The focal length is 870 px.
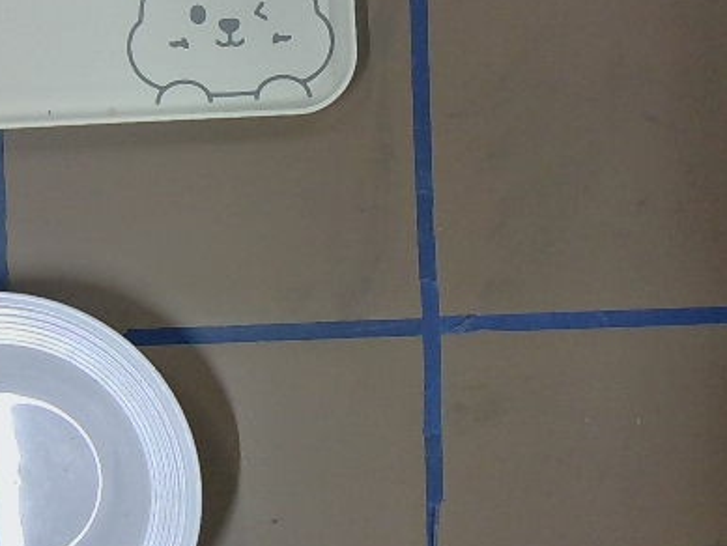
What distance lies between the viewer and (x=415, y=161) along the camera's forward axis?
49.5 centimetres

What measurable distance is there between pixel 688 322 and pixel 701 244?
0.05 m

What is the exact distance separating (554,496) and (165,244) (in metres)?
0.27

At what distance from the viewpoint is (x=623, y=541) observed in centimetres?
50.6

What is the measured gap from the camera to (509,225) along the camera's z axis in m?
0.50

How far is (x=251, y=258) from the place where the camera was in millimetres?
497

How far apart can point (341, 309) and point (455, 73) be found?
0.15 meters

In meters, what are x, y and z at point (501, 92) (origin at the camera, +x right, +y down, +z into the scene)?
(0.079, -0.103, 0.493)

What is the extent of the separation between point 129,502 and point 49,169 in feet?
0.63

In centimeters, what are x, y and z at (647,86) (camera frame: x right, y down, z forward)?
(16.2, -10.6, 49.4)

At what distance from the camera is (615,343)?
501 mm

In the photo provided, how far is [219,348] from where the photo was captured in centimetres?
49.9

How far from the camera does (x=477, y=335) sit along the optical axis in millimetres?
500

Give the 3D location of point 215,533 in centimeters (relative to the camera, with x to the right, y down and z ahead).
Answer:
(-8.5, 15.1, 50.4)

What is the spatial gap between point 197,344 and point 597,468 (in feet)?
0.79

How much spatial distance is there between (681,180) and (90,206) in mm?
337

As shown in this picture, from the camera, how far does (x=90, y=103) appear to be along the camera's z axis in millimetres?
490

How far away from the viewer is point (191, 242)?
19.53 inches
